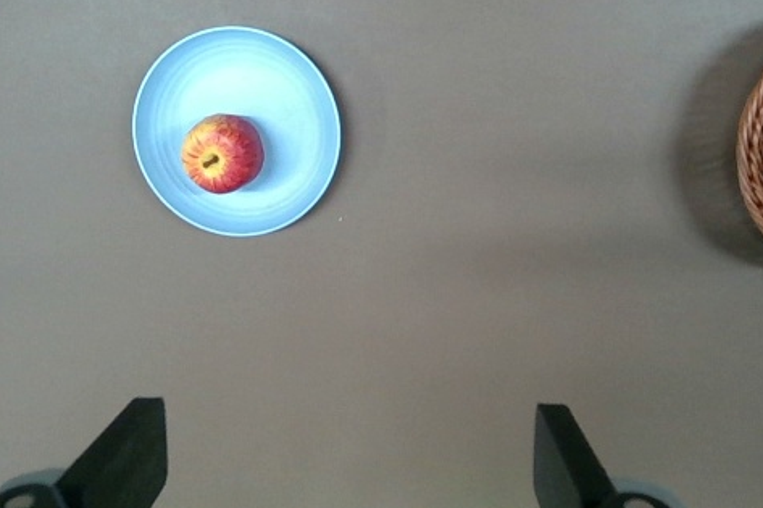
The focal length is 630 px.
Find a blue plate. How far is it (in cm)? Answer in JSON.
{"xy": [241, 71], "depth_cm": 60.3}
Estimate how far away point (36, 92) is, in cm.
61.5
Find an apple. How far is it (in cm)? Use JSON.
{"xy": [221, 149], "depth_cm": 55.5}
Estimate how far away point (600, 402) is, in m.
0.668
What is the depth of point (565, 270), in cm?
64.0
